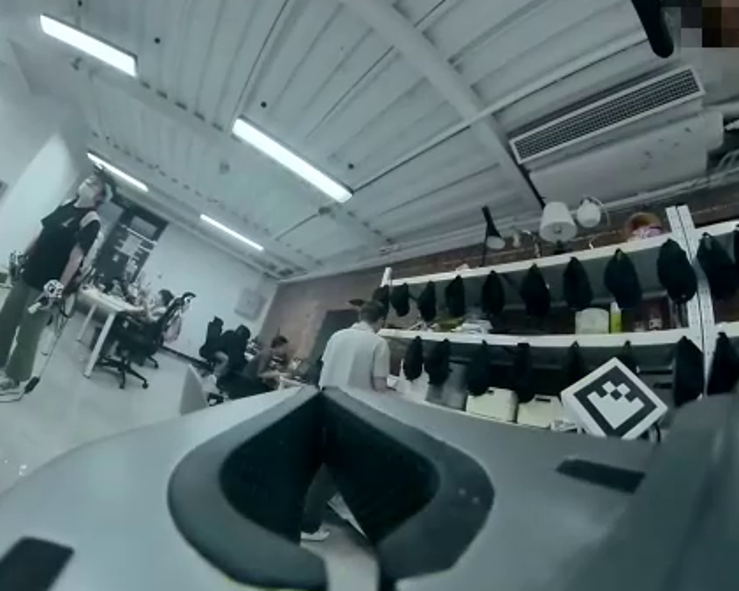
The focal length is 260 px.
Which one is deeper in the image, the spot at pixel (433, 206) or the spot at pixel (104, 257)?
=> the spot at pixel (104, 257)
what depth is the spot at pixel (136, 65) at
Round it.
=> 1.1 meters
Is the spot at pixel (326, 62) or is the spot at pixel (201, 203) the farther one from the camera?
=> the spot at pixel (201, 203)
